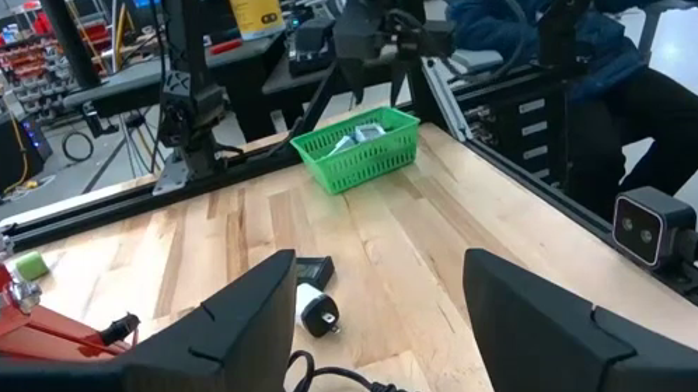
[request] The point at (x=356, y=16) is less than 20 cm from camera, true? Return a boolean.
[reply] false
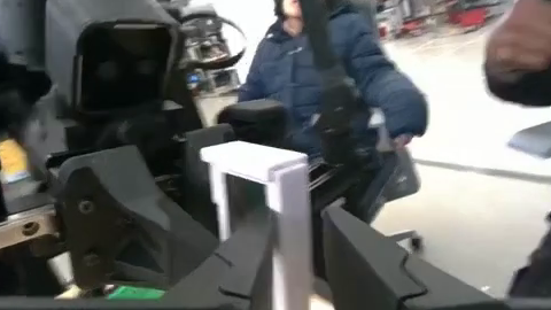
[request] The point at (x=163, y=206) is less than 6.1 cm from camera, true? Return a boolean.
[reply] false
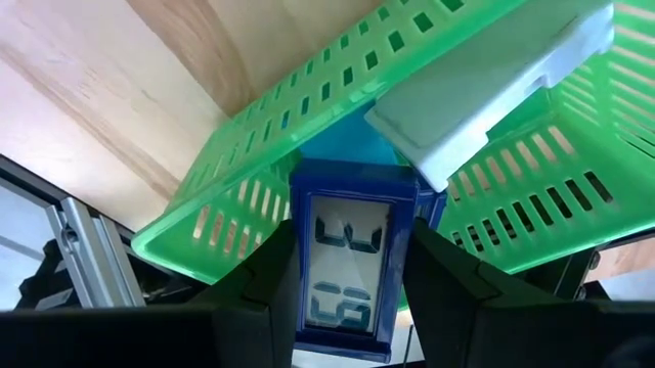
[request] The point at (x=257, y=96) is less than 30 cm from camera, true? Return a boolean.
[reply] true
